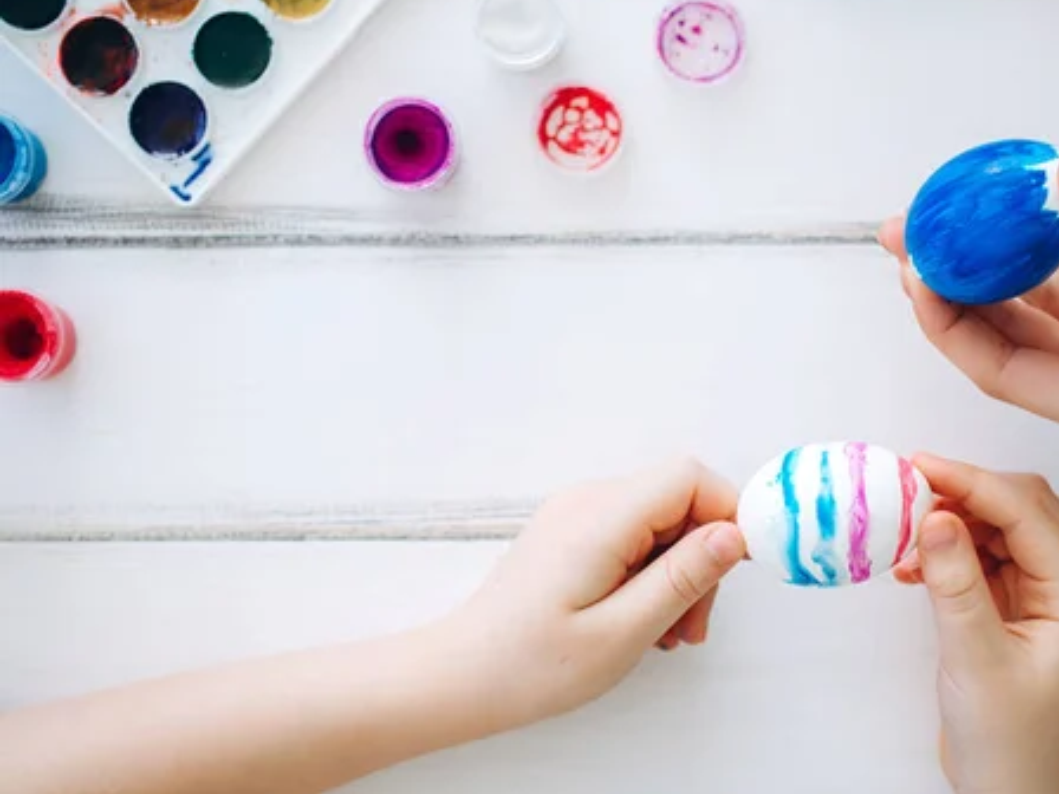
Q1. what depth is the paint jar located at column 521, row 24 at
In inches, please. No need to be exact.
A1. It's roughly 24 inches from the lens.

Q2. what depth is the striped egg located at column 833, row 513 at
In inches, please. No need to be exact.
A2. It's roughly 21 inches from the lens.

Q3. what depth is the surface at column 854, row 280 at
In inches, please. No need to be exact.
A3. It's roughly 24 inches from the lens.

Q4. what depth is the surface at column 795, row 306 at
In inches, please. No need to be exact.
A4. It's roughly 24 inches from the lens.

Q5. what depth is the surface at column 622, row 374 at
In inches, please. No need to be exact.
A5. It's roughly 24 inches from the lens.

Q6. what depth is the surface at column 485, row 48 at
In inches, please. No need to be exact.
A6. It's roughly 24 inches from the lens.

